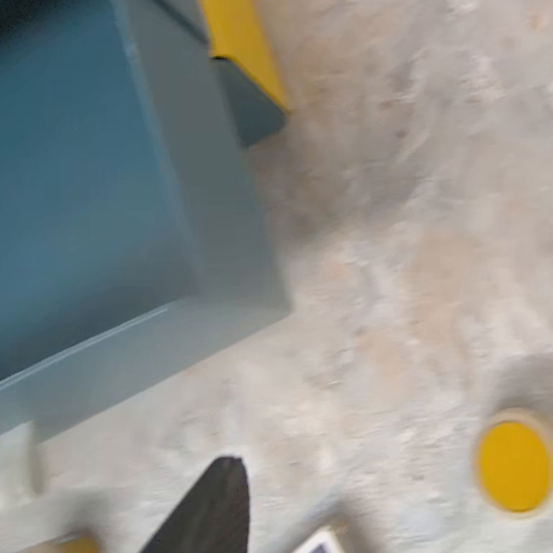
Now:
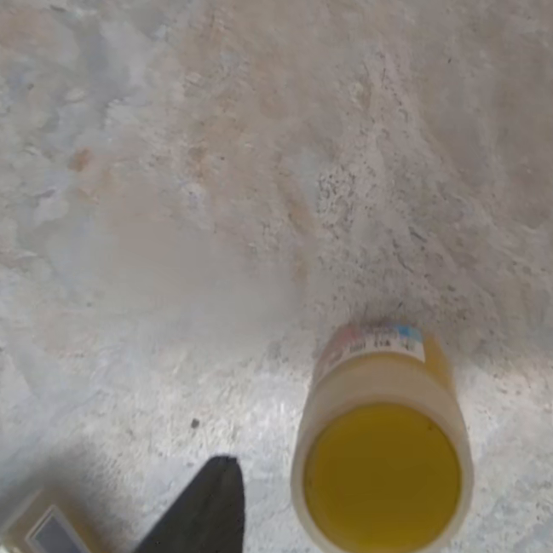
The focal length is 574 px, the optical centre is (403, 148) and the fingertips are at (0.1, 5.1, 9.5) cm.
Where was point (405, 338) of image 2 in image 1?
[525, 413]
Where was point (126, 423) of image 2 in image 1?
[382, 478]
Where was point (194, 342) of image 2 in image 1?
[417, 427]
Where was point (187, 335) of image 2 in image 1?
[413, 423]
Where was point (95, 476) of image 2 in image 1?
[365, 512]
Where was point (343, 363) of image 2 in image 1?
[491, 416]
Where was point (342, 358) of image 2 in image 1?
[490, 423]
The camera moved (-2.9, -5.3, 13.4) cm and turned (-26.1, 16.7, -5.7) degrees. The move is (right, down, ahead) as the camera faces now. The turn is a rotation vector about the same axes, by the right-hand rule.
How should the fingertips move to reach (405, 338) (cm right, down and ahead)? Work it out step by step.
Match in image 1: (525, 413)
Lens distortion: small, but non-square pixels can throw off triangulation
Estimated depth ≈ 12.5 cm
Right of the camera ≈ 0.1 cm
Down from the camera ≈ 3.8 cm
Offset = (right, down, depth) − fingertips = (0.1, 3.8, 12.5) − (0.1, 5.1, 9.5) = (0.0, -1.3, 3.0) cm
Between the fingers? no
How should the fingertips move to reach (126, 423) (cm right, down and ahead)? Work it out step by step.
Match in image 1: (382, 478)
Lens distortion: small
With the camera's turn undone = (382, 478) rotated by (26.1, -16.7, 5.7) degrees = (202, 183)
Disparity in y = 183 − 423 = -240 px
Pixels from centre = 183 − 148 = 35 px
Depth = (focal length × move down − pixels from centre × move ahead) ÷ disparity = (574 × (-5.3) − 35 × 13.4) ÷ (-240) = (-3042.2 − 469) ÷ (-240) = -3511.2 ÷ (-240) = 14.6 cm
Right of the camera ≈ -7.0 cm
Down from the camera ≈ 6.5 cm
Offset = (right, down, depth) − fingertips = (-7.0, 6.5, 14.6) − (0.1, 5.1, 9.5) = (-7.1, 1.4, 5.1) cm
Between the fingers? no
